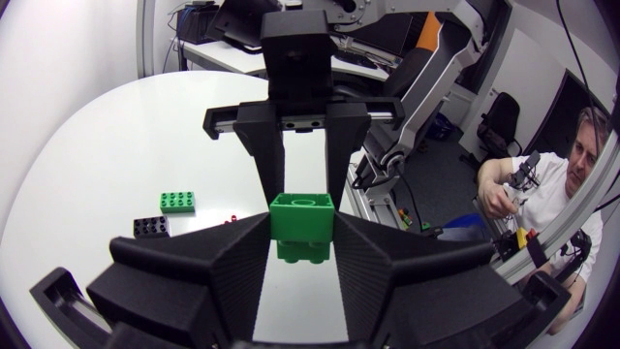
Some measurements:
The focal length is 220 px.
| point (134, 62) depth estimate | 82.1 cm |
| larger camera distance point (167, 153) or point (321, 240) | point (167, 153) |
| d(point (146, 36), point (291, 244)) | 88.0 cm |
